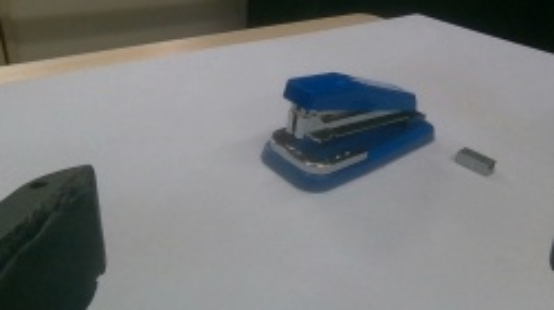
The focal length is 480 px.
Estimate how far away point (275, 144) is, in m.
0.306
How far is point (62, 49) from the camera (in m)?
1.491
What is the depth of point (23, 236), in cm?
6.6
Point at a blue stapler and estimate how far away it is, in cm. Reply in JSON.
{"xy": [359, 124], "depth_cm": 31.8}
